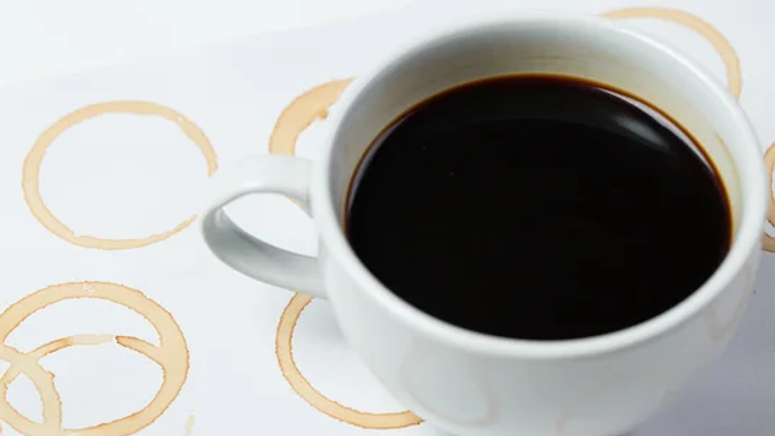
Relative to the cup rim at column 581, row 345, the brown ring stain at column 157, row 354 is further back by 0.077 m.
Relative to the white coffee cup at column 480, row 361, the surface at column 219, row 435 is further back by 0.060 m.
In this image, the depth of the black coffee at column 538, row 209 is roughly 0.401 m.
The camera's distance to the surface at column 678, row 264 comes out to 0.387 m.
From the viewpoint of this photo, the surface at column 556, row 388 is 0.367 m away.
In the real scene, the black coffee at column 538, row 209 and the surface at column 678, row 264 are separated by 0.033 m, point to point.
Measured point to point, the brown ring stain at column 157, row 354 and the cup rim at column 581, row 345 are 0.117 m apart.
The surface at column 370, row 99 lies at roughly 0.405 m from the camera.
